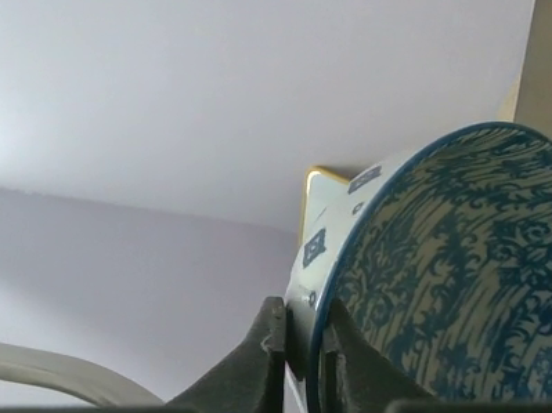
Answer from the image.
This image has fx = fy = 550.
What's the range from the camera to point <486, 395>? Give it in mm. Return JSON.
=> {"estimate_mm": 178}
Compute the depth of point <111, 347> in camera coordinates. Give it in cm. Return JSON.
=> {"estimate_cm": 92.4}
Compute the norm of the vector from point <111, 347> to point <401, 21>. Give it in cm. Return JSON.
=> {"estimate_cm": 71.5}
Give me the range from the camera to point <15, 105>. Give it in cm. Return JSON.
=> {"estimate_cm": 73.3}
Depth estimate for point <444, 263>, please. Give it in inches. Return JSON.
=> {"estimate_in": 6.9}
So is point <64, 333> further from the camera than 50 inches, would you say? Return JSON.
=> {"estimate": false}
